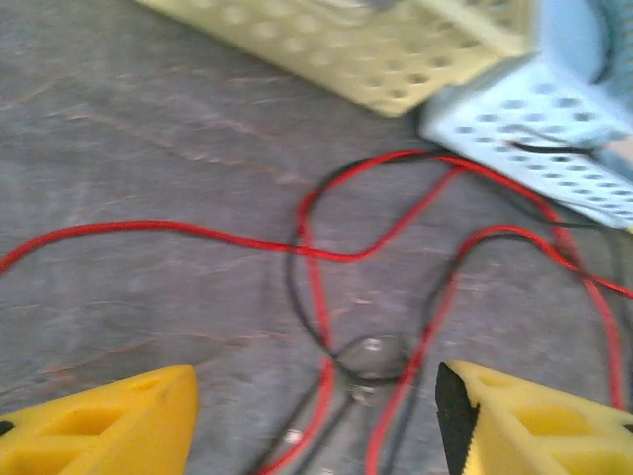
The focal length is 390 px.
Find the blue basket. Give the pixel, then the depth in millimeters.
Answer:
(534, 119), 191 millimeters

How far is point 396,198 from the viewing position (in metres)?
0.22

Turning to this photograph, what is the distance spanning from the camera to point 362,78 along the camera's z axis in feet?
0.64

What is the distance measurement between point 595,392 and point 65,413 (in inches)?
12.12

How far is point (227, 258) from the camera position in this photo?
0.17 m

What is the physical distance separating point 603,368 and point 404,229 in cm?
18.5

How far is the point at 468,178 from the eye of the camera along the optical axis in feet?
0.81

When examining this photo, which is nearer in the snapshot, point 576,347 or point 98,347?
point 98,347

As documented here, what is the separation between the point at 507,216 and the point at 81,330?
0.25 meters

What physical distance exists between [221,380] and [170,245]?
2.33 inches

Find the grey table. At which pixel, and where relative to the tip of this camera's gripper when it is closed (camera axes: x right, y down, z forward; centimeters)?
(119, 129), offset (-8.2, -8.0, 6.8)

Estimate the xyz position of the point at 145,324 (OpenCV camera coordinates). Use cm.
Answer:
(-6.5, 3.3, 15.1)

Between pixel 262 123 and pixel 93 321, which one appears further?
pixel 262 123

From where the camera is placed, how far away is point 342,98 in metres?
0.22

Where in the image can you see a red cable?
(325, 255)

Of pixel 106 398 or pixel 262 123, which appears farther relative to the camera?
pixel 262 123

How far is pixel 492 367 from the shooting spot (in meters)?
0.22

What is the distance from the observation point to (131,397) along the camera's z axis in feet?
0.24

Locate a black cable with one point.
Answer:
(293, 291)

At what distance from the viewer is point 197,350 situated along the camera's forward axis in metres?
0.16

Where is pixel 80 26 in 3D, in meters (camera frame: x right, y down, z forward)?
(-0.098, -0.090, 0.164)
